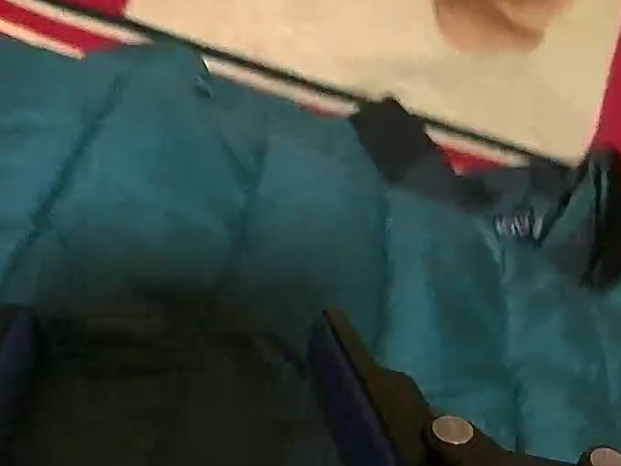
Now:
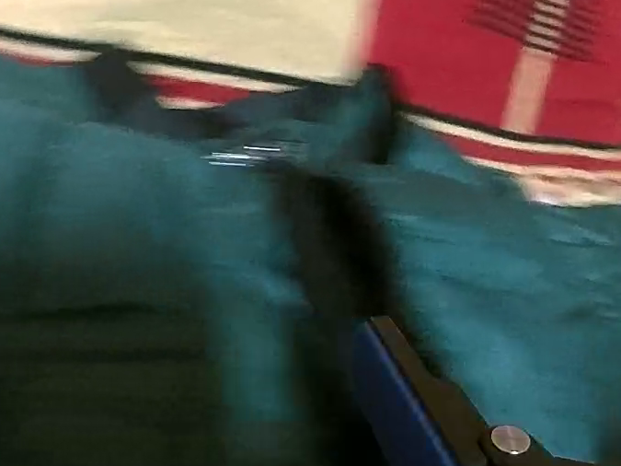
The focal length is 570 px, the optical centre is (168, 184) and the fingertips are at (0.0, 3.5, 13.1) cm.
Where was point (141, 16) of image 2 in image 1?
[413, 75]
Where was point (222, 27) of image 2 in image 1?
[485, 96]
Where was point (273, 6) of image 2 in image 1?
[532, 82]
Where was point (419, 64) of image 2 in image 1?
out of view
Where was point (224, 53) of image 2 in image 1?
[484, 122]
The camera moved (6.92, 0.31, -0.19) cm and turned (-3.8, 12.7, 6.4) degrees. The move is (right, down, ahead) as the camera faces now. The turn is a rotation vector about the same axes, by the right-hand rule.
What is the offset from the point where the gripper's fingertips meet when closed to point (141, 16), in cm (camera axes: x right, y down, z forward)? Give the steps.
Match in image 1: (413, 75)
Lens distortion: too large to triangulate
Depth by eye ≈ 28.6 cm
Right of the camera ≈ -1.4 cm
Down from the camera ≈ -8.7 cm
From the fingertips = (right, down, depth) - fingertips = (-1.4, -8.7, 28.6) - (0.0, 3.5, 13.1) = (-1.4, -12.2, 15.5) cm
If I closed now, would that point be between the fingertips? no
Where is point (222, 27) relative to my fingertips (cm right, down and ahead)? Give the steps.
Match in image 1: (485, 96)
Lens distortion: too large to triangulate
Depth by eye ≈ 29.2 cm
Right of the camera ≈ 2.8 cm
Down from the camera ≈ -8.3 cm
From the fingertips = (right, down, depth) - fingertips = (2.8, -8.3, 29.2) - (0.0, 3.5, 13.1) = (2.8, -11.8, 16.1) cm
If I closed now, would that point be between the fingertips? no
